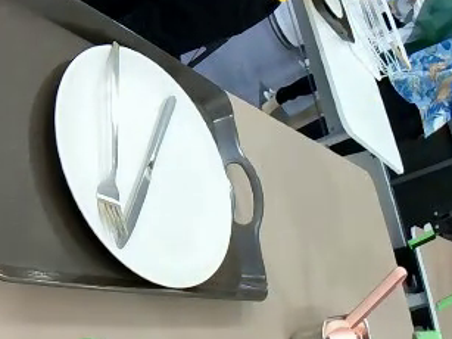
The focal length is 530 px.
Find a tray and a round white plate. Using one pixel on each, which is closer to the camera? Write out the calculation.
Tray: pixel (28, 236), depth ≈ 38.5 cm
Round white plate: pixel (180, 240), depth ≈ 53.1 cm
Comparison: 38.5 < 53.1
Answer: tray
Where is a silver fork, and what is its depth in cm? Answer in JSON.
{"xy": [108, 192], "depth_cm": 46.2}
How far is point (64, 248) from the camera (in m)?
0.41
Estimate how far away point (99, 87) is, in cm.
49.1
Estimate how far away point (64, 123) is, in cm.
43.1
